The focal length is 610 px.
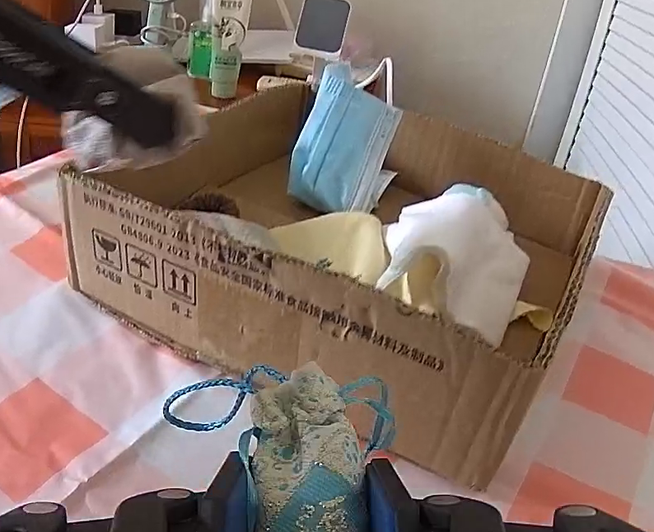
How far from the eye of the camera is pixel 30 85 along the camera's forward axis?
13.9 cm

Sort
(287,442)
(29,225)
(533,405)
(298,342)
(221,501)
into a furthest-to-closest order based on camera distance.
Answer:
(29,225) → (533,405) → (298,342) → (287,442) → (221,501)

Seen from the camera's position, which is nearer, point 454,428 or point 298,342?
point 454,428

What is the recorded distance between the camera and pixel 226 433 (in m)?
0.267

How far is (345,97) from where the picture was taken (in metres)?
0.389

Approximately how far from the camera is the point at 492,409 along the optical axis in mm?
223

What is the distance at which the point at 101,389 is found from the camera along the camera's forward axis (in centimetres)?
27.7

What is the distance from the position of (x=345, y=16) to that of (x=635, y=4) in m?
0.422

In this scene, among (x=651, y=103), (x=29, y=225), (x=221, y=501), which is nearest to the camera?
(x=221, y=501)

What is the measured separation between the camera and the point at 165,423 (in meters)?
0.266

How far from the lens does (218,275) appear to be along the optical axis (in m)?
0.264

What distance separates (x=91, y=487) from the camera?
0.229 meters

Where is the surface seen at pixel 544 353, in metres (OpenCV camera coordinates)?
(0.082, 0.032, 0.220)

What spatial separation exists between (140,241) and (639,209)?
0.612 m

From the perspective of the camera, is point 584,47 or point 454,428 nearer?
point 454,428

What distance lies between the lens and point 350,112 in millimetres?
395

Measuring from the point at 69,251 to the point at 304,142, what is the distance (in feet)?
0.554

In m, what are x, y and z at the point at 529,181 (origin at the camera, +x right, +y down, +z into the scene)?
(0.146, -0.063, 0.426)

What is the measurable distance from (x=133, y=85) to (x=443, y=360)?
0.478ft

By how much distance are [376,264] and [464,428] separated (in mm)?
131

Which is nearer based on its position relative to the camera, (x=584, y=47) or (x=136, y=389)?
(x=136, y=389)

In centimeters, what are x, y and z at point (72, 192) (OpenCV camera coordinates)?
(-12.8, -3.9, 29.1)

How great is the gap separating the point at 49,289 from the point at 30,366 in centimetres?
6.6
